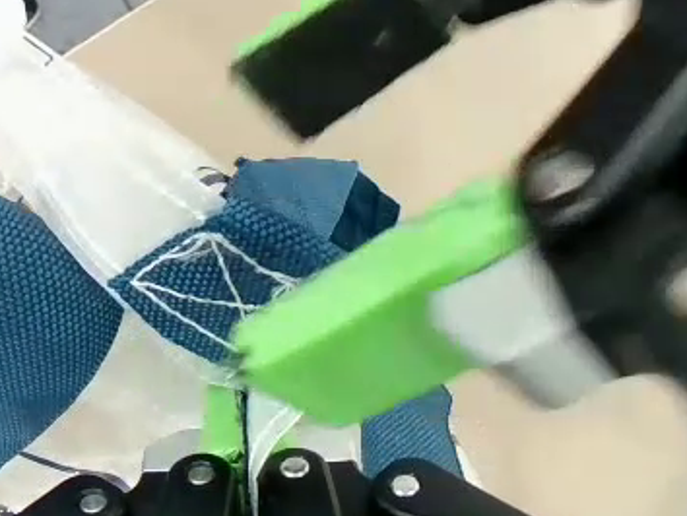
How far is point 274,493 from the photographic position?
10.3 cm

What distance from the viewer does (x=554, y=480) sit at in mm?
470

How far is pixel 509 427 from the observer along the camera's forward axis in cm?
45.5

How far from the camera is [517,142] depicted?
0.496 m

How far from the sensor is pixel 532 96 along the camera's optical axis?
0.511 metres

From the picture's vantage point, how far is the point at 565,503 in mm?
473

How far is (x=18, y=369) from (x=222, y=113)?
282 mm

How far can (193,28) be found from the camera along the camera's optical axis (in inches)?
15.08

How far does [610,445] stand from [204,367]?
0.461 meters

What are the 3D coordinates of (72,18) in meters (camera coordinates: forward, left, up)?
(1.277, 0.539, 0.480)

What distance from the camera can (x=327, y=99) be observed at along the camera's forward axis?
0.146 metres

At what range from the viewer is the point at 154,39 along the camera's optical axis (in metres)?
0.370

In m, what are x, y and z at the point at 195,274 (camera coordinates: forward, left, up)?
(0.110, 0.024, -0.003)

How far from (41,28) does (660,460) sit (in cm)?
127.2

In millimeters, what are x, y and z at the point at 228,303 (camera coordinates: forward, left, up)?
(116, 19, -8)
